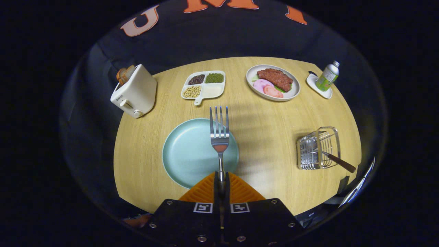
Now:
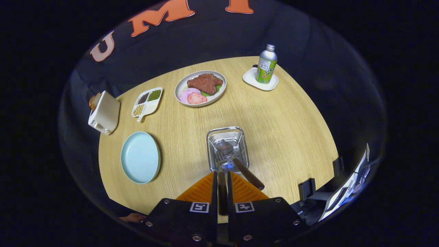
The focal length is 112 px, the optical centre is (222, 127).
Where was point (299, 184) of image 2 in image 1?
[340, 180]
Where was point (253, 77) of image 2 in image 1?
[313, 83]
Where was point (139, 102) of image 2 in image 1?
[190, 83]
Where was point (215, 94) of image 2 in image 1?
[289, 91]
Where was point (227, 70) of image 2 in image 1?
[290, 70]
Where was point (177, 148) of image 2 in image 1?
[256, 143]
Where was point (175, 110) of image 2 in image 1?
[248, 100]
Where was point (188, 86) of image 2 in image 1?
[259, 77]
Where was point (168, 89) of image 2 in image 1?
[230, 75]
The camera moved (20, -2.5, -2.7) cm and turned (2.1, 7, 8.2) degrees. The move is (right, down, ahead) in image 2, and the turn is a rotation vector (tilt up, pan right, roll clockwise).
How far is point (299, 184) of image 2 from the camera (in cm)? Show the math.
Same point in image 1: (340, 180)
Lens distortion: too large to triangulate
Estimated depth: about 22.8 cm
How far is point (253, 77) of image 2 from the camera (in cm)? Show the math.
Same point in image 1: (313, 83)
Lens distortion: too large to triangulate
Estimated depth: about 41.7 cm
